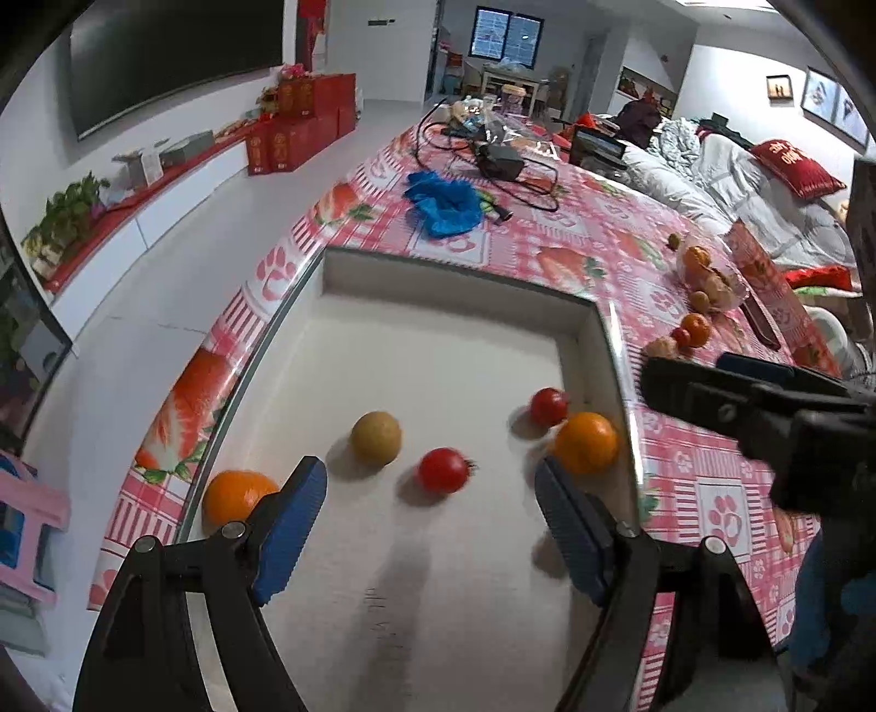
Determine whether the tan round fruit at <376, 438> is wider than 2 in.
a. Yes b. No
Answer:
b. No
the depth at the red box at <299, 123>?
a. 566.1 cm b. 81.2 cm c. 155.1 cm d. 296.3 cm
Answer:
c. 155.1 cm
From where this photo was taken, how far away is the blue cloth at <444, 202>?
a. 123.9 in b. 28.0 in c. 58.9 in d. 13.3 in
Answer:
d. 13.3 in
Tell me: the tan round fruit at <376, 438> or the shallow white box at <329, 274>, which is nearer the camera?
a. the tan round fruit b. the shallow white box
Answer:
a. the tan round fruit
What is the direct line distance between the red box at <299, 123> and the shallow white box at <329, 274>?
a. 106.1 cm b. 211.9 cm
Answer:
b. 211.9 cm
